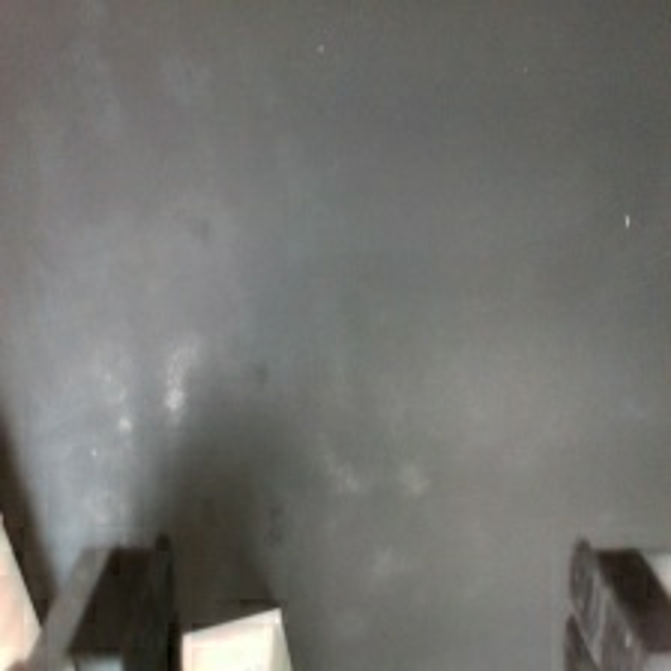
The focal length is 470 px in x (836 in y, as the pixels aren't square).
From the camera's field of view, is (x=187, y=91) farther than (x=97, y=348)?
No

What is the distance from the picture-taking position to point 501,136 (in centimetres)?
16.5

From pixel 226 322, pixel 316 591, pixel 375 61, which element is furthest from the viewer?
pixel 316 591

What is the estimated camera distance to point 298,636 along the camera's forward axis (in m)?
0.223

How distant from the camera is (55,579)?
0.219 metres

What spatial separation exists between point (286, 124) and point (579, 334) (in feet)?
0.392

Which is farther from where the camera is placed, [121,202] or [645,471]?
[645,471]

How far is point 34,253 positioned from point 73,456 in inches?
2.04

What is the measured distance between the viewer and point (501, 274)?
0.581 feet

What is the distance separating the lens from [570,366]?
186 mm

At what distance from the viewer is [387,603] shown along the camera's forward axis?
0.217 m

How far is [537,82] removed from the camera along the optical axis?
160mm

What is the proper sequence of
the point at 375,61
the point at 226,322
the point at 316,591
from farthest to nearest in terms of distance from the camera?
the point at 316,591 > the point at 226,322 > the point at 375,61

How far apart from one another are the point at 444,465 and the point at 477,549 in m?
0.030

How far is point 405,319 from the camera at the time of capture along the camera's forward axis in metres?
0.183

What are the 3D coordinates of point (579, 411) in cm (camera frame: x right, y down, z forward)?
(9.6, 1.8, 19.1)

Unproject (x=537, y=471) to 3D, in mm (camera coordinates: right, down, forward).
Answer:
(82, 33, 198)

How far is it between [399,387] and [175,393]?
91mm

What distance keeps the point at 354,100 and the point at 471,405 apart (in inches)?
3.28

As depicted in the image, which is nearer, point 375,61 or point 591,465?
point 375,61

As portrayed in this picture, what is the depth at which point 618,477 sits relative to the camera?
0.649ft

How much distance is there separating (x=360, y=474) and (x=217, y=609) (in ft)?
0.259

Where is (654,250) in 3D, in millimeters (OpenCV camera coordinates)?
(115, -16, 174)
